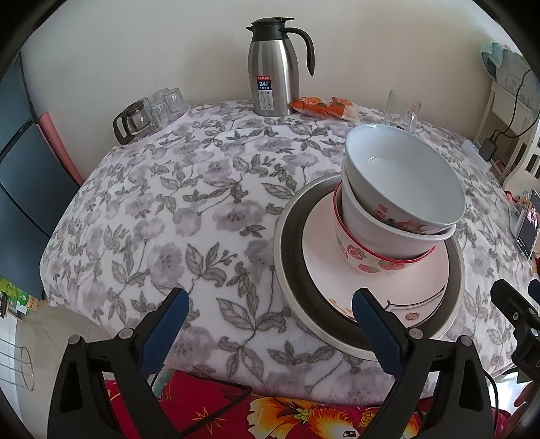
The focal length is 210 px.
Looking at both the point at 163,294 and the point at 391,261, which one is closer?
the point at 391,261

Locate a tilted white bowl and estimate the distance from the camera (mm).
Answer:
[401,178], 154 mm

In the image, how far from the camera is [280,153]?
38.4cm

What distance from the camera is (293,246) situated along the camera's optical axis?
0.204 m

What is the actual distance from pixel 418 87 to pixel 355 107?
0.950 ft

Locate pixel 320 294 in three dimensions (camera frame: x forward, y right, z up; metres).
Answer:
(0.173, 0.045, -0.055)

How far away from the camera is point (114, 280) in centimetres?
26.2

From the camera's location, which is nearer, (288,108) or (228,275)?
(228,275)

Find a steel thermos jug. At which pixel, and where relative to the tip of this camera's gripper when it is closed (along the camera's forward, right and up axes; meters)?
(273, 70), offset (0.247, 0.010, 0.413)

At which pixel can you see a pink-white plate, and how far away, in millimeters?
(324,250), 202 millimeters

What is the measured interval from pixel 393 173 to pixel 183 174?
14.11 inches

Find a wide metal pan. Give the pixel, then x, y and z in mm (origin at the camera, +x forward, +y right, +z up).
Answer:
(287, 236), at (211, 18, -4)

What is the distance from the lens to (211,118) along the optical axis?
516 mm

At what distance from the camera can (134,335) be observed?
0.063m

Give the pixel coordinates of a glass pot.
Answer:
(141, 114)

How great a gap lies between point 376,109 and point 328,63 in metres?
0.200

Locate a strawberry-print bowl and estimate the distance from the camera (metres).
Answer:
(368,263), 0.163 metres

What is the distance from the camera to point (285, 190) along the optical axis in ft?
1.071

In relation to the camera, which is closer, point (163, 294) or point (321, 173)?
point (163, 294)

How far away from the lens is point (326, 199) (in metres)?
0.236

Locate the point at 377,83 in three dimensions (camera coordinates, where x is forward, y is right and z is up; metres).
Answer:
(0.446, 0.330, 0.452)

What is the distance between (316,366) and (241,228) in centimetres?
20.6

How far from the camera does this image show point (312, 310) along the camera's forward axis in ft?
0.542
